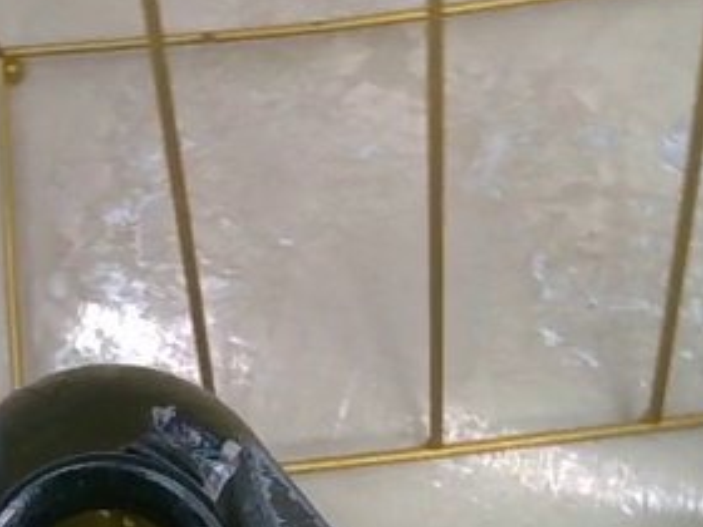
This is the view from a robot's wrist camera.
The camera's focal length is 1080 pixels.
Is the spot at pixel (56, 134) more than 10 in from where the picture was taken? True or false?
true

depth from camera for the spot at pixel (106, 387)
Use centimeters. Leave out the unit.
13.5

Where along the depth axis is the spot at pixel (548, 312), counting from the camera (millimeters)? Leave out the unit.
463

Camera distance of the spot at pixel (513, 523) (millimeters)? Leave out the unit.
446

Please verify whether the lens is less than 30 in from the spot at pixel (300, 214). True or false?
true

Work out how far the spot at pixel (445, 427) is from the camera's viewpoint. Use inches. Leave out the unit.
17.8

